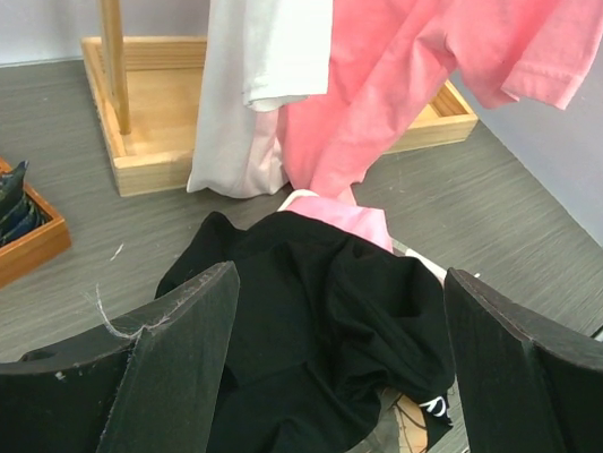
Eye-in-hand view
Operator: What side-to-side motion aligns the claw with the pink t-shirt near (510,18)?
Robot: I'd say 5.1 inches right.
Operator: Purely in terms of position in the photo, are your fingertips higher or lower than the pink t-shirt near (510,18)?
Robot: The fingertips are lower in the photo.
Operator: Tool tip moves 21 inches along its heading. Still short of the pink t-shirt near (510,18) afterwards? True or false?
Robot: false
